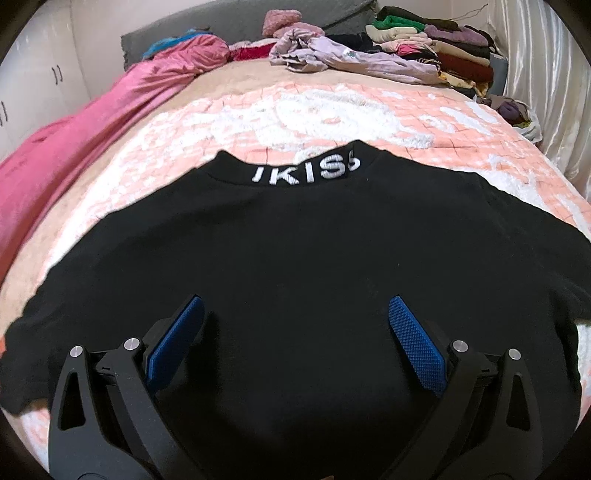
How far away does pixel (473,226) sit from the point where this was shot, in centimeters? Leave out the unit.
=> 13.4
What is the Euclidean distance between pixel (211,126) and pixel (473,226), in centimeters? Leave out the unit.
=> 35.9
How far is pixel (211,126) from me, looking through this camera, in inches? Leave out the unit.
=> 12.2
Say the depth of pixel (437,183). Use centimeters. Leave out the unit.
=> 16.5
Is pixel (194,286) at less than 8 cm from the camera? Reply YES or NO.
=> NO
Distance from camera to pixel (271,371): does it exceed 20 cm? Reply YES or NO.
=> NO
